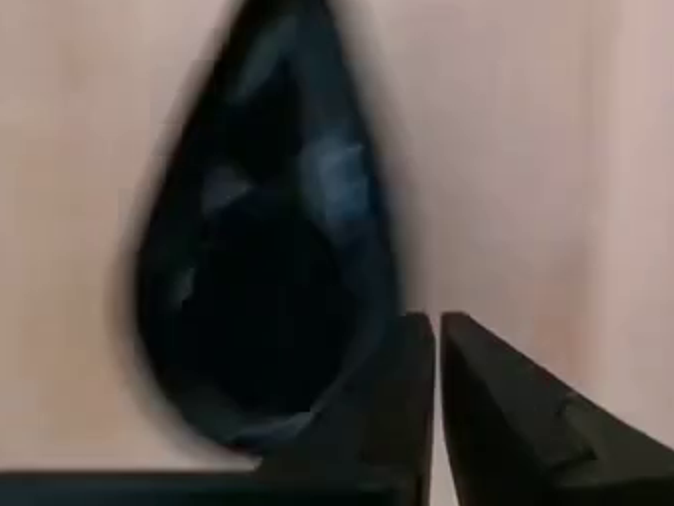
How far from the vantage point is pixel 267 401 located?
0.12 meters

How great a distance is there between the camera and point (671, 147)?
0.13 metres

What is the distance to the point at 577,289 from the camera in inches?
5.24

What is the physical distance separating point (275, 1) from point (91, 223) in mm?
54

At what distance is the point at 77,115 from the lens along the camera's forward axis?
122 millimetres

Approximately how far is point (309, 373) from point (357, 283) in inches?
0.74

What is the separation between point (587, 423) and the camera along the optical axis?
0.07 meters

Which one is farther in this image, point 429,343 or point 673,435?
point 673,435

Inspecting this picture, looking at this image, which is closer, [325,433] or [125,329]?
[325,433]

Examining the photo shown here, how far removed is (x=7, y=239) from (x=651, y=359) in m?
0.13

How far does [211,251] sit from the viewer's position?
0.389 ft

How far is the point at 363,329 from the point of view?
12.1cm

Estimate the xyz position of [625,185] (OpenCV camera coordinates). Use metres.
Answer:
(0.061, -0.014, 0.132)

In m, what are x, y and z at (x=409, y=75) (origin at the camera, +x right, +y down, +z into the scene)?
(0.014, -0.035, 0.126)

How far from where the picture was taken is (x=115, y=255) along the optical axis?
0.411 feet

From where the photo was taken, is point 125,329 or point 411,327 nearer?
point 411,327

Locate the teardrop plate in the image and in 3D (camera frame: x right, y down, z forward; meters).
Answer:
(259, 229), at (-0.014, -0.004, 0.119)

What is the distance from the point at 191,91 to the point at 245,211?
25mm
